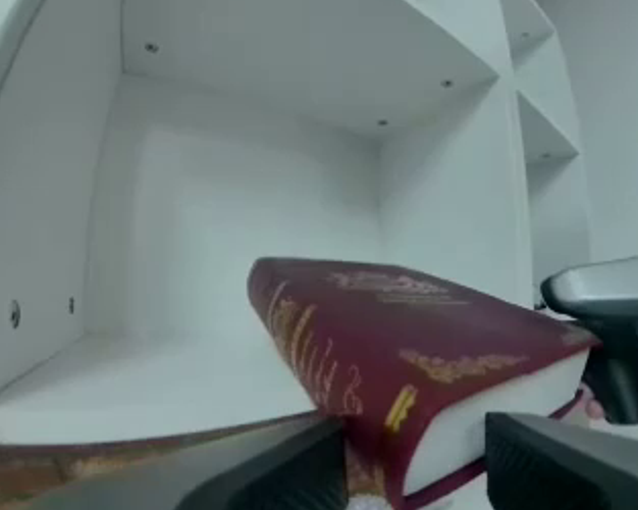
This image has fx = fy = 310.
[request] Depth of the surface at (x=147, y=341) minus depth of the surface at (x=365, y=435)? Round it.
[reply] 24 cm
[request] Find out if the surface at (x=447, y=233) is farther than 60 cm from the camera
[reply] no
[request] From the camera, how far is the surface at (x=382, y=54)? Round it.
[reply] 29 cm
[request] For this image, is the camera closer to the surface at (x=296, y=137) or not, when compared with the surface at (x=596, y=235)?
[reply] yes
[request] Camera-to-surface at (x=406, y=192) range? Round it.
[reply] 43 cm
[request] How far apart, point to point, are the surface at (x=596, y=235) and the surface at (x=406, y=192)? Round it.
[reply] 62 cm
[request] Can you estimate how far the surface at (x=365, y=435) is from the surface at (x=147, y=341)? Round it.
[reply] 32 cm
